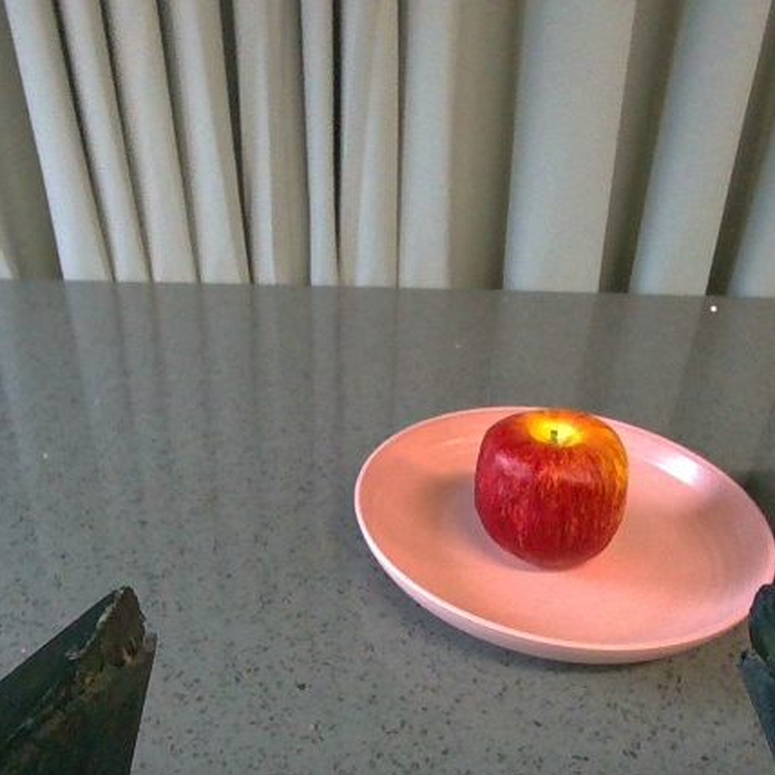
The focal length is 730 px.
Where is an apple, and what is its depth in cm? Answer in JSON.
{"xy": [553, 462], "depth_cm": 30.5}
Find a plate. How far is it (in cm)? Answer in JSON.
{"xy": [681, 571], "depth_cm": 33.9}
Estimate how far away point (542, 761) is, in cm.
25.2
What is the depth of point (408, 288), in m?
0.732
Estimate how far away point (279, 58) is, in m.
0.620
